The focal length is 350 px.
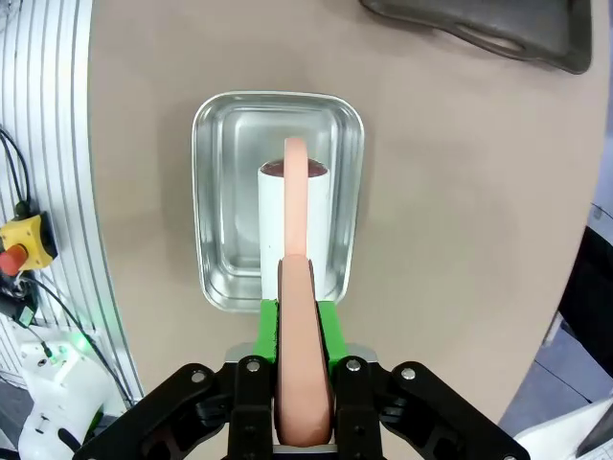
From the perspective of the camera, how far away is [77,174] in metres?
0.433

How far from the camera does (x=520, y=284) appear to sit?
0.388 meters

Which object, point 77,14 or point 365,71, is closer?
point 365,71

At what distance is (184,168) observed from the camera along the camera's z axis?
30.2cm

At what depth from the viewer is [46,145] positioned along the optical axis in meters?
0.405

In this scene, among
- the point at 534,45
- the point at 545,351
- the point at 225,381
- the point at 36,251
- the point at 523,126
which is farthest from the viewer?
the point at 545,351

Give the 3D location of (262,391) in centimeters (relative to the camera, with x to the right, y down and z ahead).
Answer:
(-1.3, 4.4, 9.0)

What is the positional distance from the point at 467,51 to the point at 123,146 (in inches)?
13.50

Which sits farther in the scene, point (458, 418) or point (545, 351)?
point (545, 351)

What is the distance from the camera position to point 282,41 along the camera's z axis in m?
0.269

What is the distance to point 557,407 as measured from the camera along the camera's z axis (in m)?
1.438

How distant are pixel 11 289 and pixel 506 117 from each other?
785 mm

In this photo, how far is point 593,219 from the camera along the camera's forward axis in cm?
130.7

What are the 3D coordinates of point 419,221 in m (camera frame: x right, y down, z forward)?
(0.113, -0.013, 0.343)

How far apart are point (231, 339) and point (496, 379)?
0.406m

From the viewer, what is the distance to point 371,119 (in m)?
0.301

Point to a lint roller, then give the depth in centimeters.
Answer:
[295, 205], 15.8 centimeters

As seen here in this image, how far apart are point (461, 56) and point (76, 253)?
0.593 m
